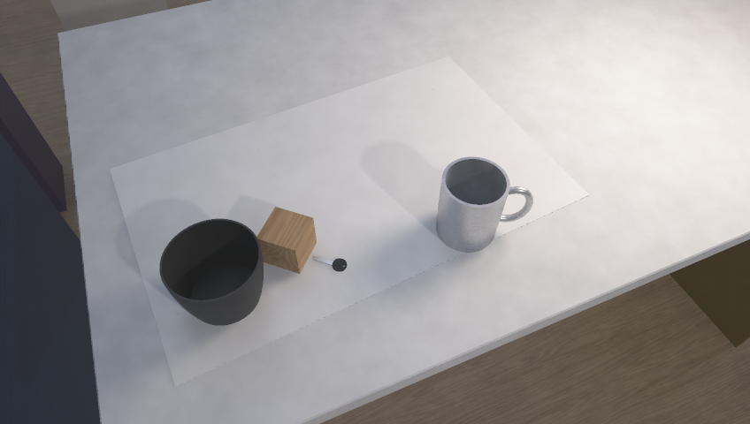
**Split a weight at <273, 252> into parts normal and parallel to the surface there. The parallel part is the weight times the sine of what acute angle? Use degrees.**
90 deg

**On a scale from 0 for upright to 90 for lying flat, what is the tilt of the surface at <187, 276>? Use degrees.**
13 deg

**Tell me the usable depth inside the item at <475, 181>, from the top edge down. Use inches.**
3.8 inches

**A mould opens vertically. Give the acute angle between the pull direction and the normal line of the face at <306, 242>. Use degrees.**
90 deg

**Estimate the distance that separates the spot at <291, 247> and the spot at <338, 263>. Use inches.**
3.0 inches

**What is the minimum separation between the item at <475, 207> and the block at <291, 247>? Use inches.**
6.6 inches

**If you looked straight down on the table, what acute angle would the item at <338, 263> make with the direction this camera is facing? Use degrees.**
61 deg

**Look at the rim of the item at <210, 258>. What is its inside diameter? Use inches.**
4.4 inches

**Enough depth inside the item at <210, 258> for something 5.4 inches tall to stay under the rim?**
no

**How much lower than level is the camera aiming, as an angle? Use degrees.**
52 deg

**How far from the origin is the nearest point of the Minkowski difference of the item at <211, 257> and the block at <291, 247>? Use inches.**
0.3 inches

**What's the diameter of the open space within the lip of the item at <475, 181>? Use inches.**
3.0 inches

